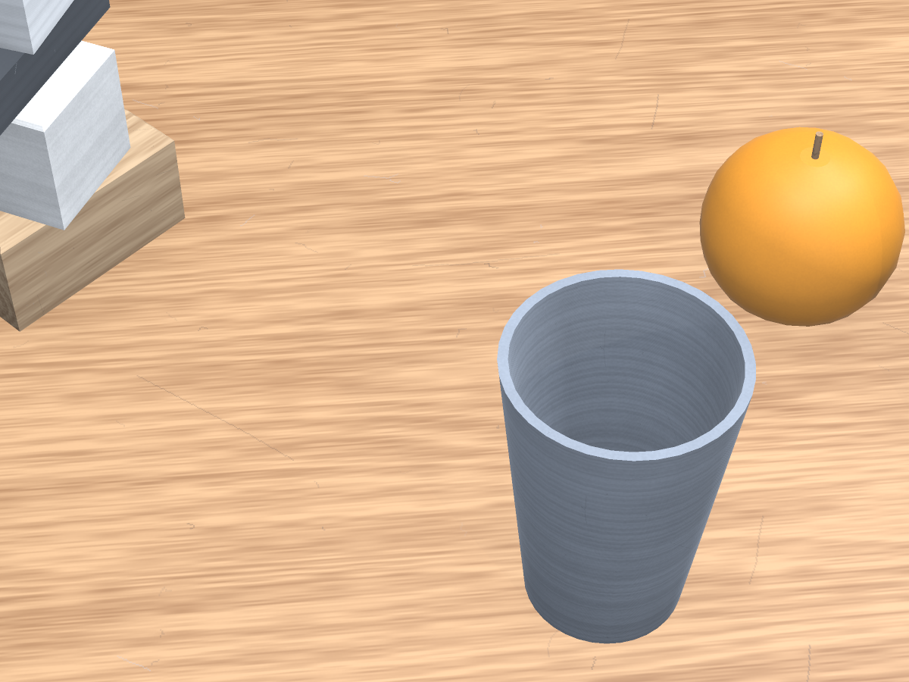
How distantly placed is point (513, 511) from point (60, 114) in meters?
0.196

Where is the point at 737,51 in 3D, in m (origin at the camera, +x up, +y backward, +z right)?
(0.119, -0.759, 0.117)

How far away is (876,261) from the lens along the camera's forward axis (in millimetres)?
616

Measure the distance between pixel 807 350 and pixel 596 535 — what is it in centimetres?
16.5

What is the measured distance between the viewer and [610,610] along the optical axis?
0.544 meters

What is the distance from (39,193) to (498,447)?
17.5 cm

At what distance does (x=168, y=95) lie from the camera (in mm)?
737

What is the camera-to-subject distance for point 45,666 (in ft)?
1.820

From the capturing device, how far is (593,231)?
68.5 cm

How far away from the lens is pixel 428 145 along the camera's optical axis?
71.8 centimetres

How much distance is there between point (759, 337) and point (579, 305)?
0.453 ft

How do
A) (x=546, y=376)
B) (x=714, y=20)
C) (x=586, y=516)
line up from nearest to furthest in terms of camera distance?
(x=586, y=516)
(x=546, y=376)
(x=714, y=20)

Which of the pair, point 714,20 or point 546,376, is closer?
point 546,376

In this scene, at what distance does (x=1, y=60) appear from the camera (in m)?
0.586

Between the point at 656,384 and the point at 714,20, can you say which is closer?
the point at 656,384

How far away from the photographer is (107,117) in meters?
0.630

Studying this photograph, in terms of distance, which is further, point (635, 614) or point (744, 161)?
point (744, 161)

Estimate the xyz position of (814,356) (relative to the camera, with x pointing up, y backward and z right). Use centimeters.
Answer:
(-0.5, -64.3, 12.6)

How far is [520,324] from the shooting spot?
0.515m

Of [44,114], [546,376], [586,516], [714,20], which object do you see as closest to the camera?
[586,516]

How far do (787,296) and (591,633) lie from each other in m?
0.139

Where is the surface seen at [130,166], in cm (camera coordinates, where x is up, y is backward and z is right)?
(6.2, -64.9, -11.4)

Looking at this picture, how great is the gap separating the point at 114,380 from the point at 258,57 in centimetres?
18.1
